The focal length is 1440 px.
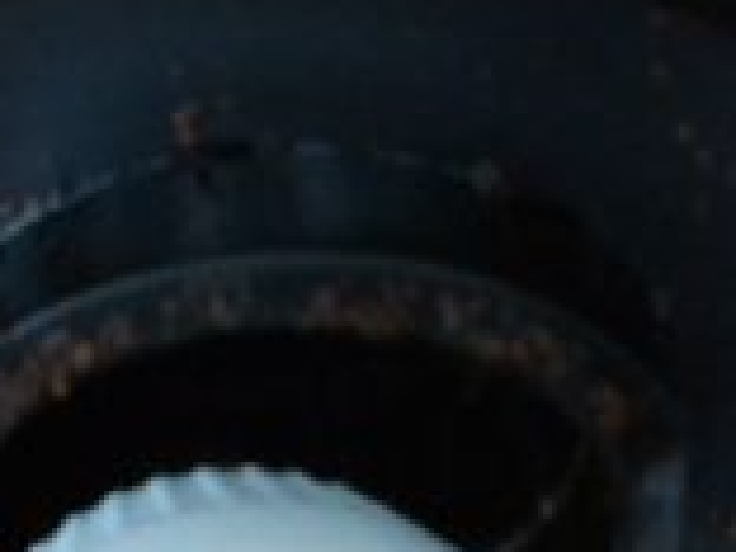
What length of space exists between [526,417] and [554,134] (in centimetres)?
3.0

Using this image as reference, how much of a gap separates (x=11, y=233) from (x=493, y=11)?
3.4cm

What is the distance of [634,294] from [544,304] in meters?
0.01

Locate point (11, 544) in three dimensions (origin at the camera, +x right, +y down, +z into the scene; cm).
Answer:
(-2.8, 2.1, 11.1)

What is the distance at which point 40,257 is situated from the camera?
0.09 metres

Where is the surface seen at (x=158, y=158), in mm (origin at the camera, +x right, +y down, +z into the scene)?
(-13, -7, 89)

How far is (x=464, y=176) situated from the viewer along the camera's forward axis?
9.2 cm

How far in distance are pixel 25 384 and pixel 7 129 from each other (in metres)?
0.02

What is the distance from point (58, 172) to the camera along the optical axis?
9.0 cm

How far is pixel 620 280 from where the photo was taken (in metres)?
0.10

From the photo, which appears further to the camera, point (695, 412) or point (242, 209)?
point (695, 412)

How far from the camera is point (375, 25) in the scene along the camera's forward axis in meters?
0.08

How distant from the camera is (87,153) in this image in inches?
3.50

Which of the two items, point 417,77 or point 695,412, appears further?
point 695,412

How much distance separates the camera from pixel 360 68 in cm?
8.6

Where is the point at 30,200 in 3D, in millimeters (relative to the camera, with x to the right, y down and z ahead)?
(-21, -5, 91)

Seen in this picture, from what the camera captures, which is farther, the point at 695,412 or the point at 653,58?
the point at 695,412

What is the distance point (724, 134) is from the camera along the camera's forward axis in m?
0.09

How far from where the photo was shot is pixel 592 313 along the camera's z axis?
92 millimetres

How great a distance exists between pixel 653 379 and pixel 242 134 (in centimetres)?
3.1

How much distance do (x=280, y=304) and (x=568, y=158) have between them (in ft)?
0.07
